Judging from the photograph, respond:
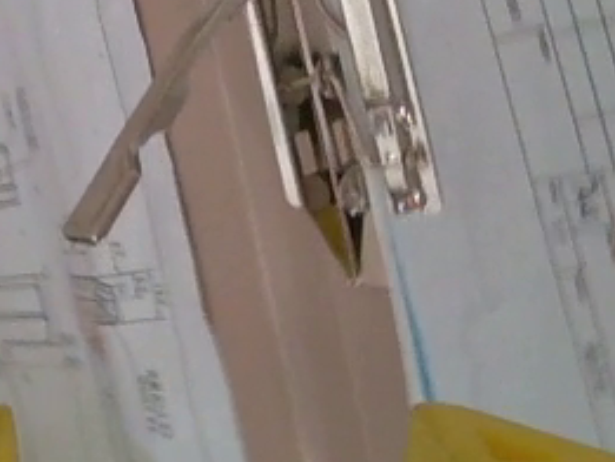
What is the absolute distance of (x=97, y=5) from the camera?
21.1cm

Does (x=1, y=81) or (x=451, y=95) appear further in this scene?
(x=1, y=81)

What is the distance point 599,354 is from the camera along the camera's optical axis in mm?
162

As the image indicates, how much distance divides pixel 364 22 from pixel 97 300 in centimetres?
11.1

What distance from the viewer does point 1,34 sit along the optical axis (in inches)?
9.40

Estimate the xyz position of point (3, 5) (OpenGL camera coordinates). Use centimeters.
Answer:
(-8.2, 6.0, -23.6)

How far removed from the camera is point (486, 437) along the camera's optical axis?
8.7cm

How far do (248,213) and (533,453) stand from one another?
12.2 cm

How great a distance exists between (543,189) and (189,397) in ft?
0.351

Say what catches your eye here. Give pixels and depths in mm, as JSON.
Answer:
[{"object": "shiny metal clip", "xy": [340, 48], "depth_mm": 176}]

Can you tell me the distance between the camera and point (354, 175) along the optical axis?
7.17 inches

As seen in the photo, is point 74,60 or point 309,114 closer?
point 309,114

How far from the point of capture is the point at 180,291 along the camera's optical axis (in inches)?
8.63

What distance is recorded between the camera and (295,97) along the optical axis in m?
0.184

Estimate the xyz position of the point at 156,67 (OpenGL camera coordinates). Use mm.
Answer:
(-34, 37, -203)

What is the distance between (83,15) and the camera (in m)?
0.215

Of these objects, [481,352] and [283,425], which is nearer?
[481,352]
